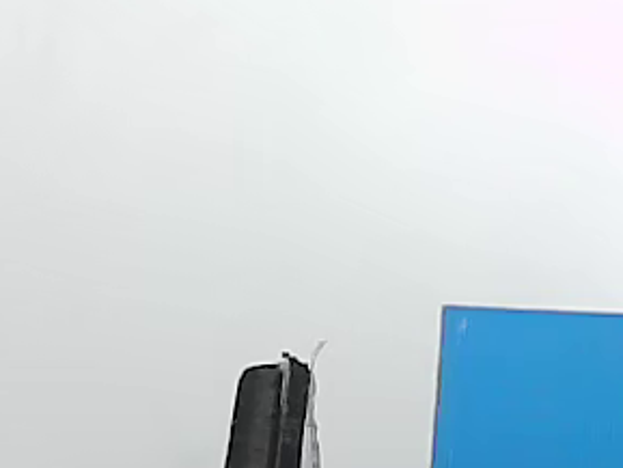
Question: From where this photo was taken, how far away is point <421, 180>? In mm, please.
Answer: 277

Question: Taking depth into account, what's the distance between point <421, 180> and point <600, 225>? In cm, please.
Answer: 3.4

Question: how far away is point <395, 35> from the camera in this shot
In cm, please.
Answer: 28.8

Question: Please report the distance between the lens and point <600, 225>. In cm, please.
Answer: 27.2

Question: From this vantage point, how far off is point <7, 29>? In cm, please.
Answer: 29.5

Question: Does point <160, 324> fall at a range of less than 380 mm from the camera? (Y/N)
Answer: Y

